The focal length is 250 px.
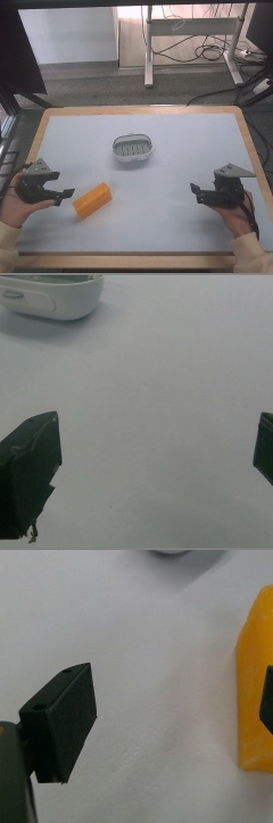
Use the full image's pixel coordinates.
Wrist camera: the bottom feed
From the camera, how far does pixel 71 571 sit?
0.851 feet

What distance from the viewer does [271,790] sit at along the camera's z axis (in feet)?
0.513

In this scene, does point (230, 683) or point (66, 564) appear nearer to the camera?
point (230, 683)

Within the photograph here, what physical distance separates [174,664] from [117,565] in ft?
0.432

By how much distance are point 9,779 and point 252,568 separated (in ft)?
0.918

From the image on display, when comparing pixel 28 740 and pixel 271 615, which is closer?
pixel 28 740

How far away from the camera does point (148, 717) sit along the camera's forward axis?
185 mm

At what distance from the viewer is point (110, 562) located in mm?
262

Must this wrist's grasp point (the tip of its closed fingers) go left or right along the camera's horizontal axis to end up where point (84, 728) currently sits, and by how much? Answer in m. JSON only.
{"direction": "left", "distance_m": 0.036}

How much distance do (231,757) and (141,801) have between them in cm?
6.8

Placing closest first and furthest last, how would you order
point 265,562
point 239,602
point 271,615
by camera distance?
point 271,615
point 239,602
point 265,562

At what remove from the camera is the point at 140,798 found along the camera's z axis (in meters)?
0.161

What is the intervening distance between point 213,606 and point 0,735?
210 millimetres

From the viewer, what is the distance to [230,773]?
0.163 metres

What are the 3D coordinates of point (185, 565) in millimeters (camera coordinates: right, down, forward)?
(51, -127, 253)

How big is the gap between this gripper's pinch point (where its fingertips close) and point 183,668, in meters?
0.098

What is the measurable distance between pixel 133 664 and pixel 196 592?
0.100m

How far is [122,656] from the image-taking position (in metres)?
0.210

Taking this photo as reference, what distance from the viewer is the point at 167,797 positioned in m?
0.160

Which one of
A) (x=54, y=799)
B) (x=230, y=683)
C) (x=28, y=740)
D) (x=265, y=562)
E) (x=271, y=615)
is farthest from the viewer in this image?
(x=265, y=562)

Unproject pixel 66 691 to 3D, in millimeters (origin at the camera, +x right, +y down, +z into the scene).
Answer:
(-23, 2, 85)

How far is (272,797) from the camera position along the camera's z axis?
0.154m

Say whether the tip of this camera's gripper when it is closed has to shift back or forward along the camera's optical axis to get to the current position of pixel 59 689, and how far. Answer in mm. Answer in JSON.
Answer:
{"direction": "back", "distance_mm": 21}

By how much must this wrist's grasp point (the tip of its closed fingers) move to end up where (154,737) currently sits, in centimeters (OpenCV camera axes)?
(-0.3, 4.1, 7.1)

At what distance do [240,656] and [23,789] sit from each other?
0.175m

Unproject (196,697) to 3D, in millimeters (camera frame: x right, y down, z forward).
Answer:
(47, 8, 189)

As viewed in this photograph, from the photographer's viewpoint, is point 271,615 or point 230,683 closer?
point 271,615
